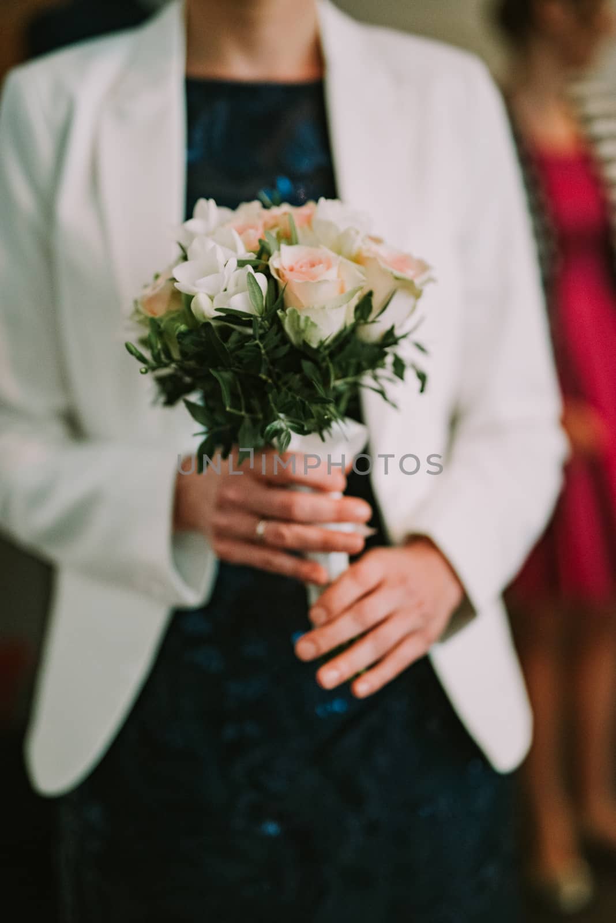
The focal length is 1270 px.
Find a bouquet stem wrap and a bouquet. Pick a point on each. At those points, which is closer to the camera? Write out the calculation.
Bouquet stem wrap: at (331, 458), depth ≈ 99.1 cm
Bouquet: at (278, 327), depth ≈ 88.6 cm
Comparison: 88.6 < 99.1
Answer: bouquet
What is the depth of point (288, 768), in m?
1.129
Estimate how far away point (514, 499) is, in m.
1.135
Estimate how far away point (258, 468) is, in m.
0.974
